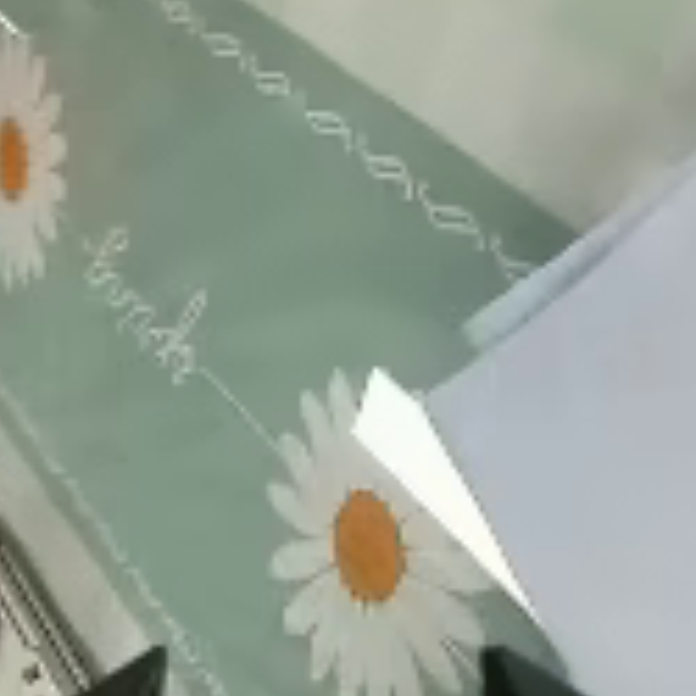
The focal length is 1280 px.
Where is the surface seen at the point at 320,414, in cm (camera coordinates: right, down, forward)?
(-1.0, 2.4, 44.7)

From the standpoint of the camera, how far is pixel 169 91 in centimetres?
51.2

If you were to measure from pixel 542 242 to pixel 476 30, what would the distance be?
0.063m

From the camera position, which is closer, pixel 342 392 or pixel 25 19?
pixel 342 392

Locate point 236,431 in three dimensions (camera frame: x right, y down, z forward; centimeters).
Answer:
(-4.3, 3.2, 49.3)

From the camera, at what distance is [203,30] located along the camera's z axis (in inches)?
19.09

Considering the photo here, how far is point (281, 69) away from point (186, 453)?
0.166 metres

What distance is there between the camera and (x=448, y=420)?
38.7cm

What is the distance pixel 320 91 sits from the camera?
0.430 metres

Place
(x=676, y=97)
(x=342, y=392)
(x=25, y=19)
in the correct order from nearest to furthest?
(x=676, y=97) → (x=342, y=392) → (x=25, y=19)

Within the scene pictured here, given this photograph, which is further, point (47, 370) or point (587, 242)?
point (47, 370)

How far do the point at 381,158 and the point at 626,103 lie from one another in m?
0.101

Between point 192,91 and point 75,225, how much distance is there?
0.126 m

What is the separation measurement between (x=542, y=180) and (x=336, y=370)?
115 millimetres

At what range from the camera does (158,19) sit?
0.512 meters

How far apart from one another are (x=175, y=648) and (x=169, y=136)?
0.715ft

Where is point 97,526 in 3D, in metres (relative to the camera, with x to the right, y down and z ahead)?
(-0.119, 0.085, 0.601)

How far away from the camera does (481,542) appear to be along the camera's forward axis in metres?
0.384

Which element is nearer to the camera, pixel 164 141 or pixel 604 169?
pixel 604 169

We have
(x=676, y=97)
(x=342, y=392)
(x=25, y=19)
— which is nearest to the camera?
(x=676, y=97)

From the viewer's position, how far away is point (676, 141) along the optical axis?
31.4 cm

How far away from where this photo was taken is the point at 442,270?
0.390 metres

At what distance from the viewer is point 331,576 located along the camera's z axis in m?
0.448
